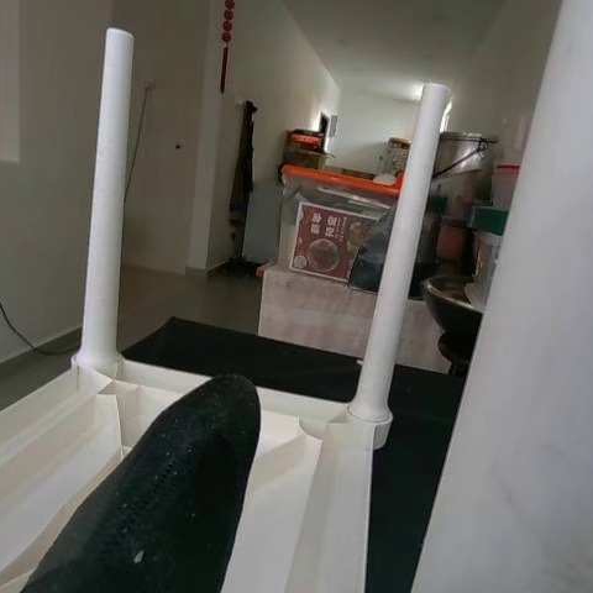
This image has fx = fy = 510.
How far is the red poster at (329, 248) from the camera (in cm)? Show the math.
Physical span ≈ 18.3 cm
Edge pixels: (324, 276), (338, 209)
Apparent span = sqrt((338 - 324)^2 + (276 - 209)^2) = 68 px
Depth = focal length * physical span / apparent span = 510 * 18.3 / 68 = 137.2 cm
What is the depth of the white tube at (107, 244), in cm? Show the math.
Physical span ≈ 35.0 cm
Edge pixels: (96, 367), (128, 33)
Apparent span = sqrt((128 - 96)^2 + (367 - 33)^2) = 336 px
Depth = focal length * physical span / apparent span = 510 * 35.0 / 336 = 53.1 cm
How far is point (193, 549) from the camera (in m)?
0.071
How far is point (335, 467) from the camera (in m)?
0.477
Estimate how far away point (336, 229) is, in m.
1.338
